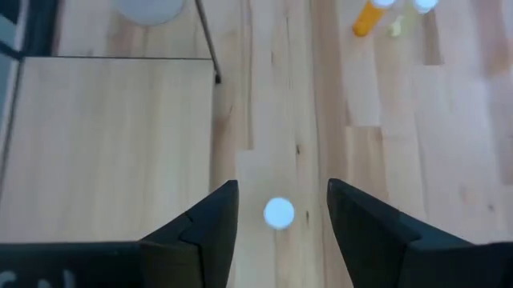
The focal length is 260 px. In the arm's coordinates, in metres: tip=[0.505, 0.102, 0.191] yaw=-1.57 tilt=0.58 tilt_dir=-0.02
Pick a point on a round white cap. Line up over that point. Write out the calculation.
Round white cap: pixel (278, 211)
Where the gripper would land: (266, 201)
Error right in the picture ~ 0.008 m
Error up in the picture ~ -0.011 m
Picture right, in the arm's axes = (cos(yaw), sin(yaw)) = (cos(-1.57), sin(-1.57)) = (0.001, -1.000)
Picture up, in the arm's axes = (-sin(yaw), cos(yaw)) = (1.000, 0.001)
Move = error right * picture right + error up * picture up = 0.008 * (0.001, -1.000) + (-0.011) * (1.000, 0.001) = (-0.011, -0.008) m
Target = tip + move = (0.505, 0.102) + (-0.011, -0.008) = (0.494, 0.094) m
Distance to move = sqrt((-0.011)**2 + (-0.008)**2) = 0.014 m
Lined up already (within 0.02 m)? 0.014 < 0.02, so yes
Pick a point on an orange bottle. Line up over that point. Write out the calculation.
Orange bottle: pixel (365, 23)
Where the gripper would land: (266, 201)
Error right in the picture ~ 0.120 m
Error up in the picture ~ 0.209 m
Picture right, in the arm's axes = (cos(yaw), sin(yaw)) = (cos(-1.57), sin(-1.57)) = (0.001, -1.000)
Picture up, in the arm's axes = (-sin(yaw), cos(yaw)) = (1.000, 0.001)
Move = error right * picture right + error up * picture up = 0.120 * (0.001, -1.000) + 0.209 * (1.000, 0.001) = (0.209, -0.120) m
Target = tip + move = (0.505, 0.102) + (0.209, -0.120) = (0.714, -0.018) m
Distance to move = sqrt(0.209**2 + (-0.120)**2) = 0.241 m
Lined up already (within 0.02 m)? 0.241 >= 0.02, so no
